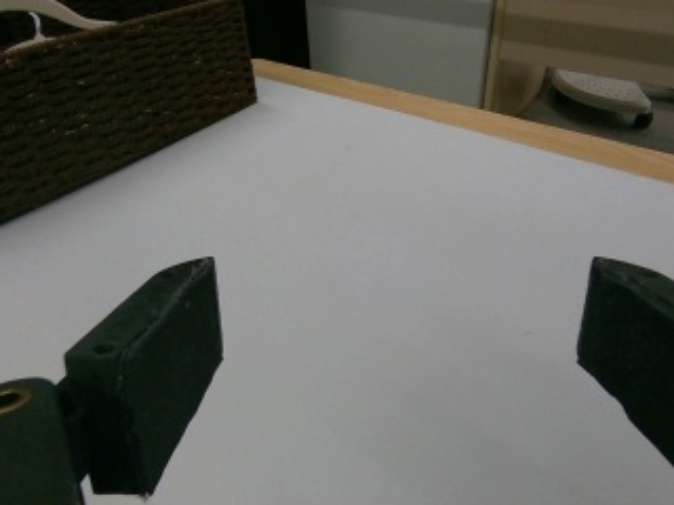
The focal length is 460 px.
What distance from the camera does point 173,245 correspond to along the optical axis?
36.4 cm

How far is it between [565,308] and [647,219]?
4.93 inches

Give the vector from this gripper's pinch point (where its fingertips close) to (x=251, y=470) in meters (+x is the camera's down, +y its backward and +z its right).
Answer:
(0.099, -0.112, -0.056)

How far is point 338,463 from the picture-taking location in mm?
222

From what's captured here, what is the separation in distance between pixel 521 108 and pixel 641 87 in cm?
49.9

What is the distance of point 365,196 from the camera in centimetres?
39.3

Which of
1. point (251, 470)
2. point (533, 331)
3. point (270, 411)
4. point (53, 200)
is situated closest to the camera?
point (251, 470)

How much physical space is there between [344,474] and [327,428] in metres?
0.026

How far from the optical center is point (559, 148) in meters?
0.463

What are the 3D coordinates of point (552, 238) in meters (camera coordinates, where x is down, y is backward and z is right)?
(-0.010, -0.331, 0.160)

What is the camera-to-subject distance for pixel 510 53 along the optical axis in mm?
1410

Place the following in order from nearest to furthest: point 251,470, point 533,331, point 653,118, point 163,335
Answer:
point 163,335 < point 251,470 < point 533,331 < point 653,118

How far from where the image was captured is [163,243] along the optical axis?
36.7 centimetres

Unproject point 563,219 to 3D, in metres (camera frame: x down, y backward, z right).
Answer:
(-0.025, -0.347, 0.176)

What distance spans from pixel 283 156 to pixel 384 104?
19.0 centimetres

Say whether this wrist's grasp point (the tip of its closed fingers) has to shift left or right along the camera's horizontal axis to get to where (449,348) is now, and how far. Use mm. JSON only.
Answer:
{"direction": "right", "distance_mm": 52}

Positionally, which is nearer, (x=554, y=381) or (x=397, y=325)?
(x=554, y=381)

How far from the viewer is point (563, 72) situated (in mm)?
1742

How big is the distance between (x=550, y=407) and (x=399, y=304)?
107mm

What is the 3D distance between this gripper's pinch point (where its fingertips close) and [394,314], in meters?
0.183

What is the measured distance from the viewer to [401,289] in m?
0.306

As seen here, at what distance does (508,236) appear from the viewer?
1.106ft

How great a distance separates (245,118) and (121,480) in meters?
0.504

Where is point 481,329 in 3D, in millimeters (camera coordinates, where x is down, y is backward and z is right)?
(47, -275, 88)

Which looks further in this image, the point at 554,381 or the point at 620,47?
the point at 620,47

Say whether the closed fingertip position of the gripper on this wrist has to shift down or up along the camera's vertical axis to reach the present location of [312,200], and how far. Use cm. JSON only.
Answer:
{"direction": "up", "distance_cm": 5.0}

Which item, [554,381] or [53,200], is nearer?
[554,381]
